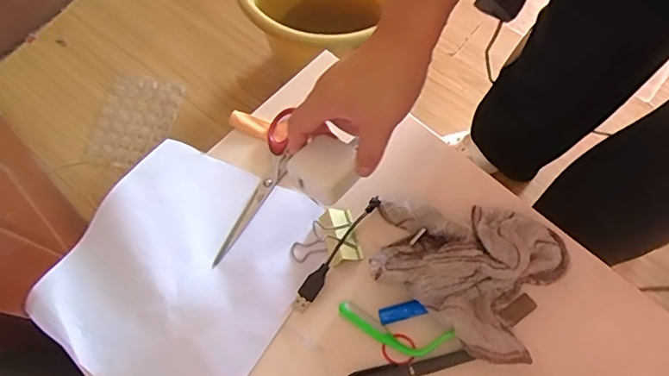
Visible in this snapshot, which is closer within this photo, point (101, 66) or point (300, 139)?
point (300, 139)

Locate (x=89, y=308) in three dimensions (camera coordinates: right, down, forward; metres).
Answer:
(-0.215, 0.106, 0.435)

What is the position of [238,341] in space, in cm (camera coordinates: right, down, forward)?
(-8.4, 13.4, 43.2)

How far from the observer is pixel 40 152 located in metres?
1.004

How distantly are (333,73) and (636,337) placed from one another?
345 mm

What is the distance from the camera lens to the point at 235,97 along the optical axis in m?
1.084

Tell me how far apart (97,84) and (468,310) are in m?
0.970

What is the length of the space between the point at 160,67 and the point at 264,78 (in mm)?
246

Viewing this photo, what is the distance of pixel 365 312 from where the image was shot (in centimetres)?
43.7

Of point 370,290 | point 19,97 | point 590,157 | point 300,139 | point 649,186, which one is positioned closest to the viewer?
point 300,139

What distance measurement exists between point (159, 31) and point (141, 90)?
18.2 centimetres

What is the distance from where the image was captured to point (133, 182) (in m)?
0.475

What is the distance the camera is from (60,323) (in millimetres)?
435

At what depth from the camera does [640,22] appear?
0.594m

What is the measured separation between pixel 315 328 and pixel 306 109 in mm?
191

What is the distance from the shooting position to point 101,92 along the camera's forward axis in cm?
106.3

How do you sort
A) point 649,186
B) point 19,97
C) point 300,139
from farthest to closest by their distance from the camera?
point 19,97, point 649,186, point 300,139

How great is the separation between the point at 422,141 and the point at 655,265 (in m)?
0.641

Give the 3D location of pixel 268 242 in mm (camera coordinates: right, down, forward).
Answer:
(-62, 51, 465)

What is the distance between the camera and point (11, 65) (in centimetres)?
108.1

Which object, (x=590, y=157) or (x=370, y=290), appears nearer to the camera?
(x=370, y=290)

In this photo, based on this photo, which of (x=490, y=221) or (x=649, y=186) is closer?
(x=490, y=221)

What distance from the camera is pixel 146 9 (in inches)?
46.07
